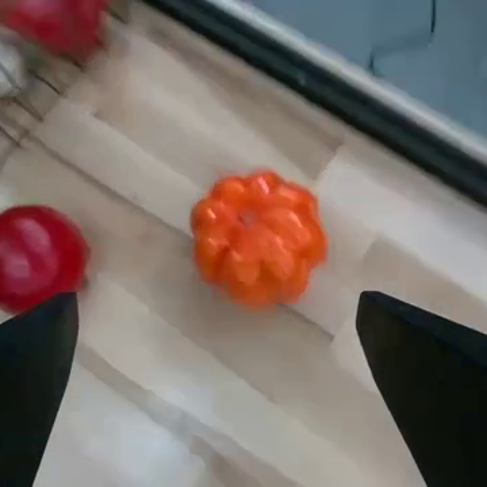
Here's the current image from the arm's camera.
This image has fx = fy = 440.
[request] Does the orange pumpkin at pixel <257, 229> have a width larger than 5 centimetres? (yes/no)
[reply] Yes
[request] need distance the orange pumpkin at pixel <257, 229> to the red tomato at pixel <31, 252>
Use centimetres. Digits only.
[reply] 12.8
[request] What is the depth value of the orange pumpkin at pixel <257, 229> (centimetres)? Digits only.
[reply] 24.2
